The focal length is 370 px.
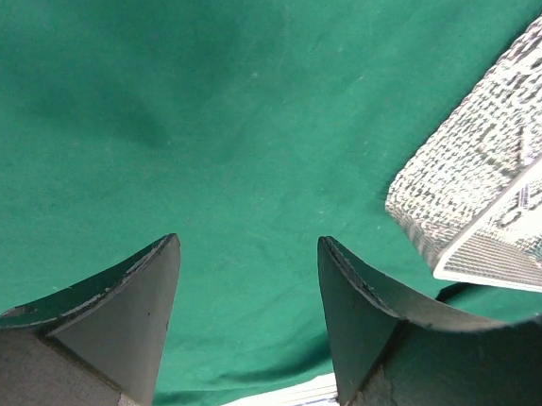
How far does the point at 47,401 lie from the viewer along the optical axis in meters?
0.06

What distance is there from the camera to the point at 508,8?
198mm

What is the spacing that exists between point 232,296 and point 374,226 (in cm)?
12.5

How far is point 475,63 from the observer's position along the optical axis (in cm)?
21.7

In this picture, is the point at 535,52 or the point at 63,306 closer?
the point at 63,306

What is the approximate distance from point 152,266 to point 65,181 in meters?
0.09

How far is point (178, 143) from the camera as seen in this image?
0.586 feet

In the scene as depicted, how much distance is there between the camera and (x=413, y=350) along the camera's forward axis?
5.7cm

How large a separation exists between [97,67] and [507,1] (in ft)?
0.68

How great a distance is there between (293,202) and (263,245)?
4.1 cm

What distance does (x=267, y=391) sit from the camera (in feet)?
1.56

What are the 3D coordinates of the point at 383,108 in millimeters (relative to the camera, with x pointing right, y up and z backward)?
(65, 55, -214)

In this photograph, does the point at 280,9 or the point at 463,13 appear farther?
the point at 463,13

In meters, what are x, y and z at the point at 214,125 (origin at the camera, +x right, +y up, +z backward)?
(-0.027, 0.038, -0.179)

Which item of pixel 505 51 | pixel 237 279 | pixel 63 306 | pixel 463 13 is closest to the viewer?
pixel 63 306

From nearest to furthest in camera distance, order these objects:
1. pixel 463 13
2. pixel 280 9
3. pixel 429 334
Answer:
pixel 429 334 < pixel 280 9 < pixel 463 13

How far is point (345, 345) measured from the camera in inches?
4.06

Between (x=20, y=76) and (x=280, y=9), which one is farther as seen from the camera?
(x=280, y=9)

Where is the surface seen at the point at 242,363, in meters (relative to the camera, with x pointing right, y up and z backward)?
(-0.030, -0.167, -0.388)

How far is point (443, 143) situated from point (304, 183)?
0.299ft

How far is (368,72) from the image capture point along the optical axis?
0.19 m

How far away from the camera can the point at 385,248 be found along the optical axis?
1.088 ft

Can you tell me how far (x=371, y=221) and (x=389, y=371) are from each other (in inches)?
9.11
